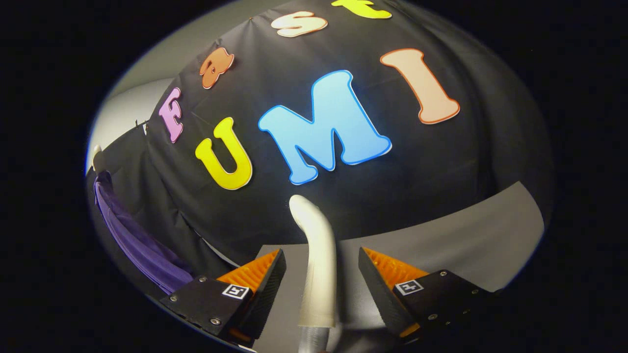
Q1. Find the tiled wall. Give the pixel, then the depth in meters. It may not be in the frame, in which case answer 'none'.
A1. none

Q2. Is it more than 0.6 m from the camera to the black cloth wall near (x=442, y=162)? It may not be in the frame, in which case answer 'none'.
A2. No

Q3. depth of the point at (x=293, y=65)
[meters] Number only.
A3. 0.367

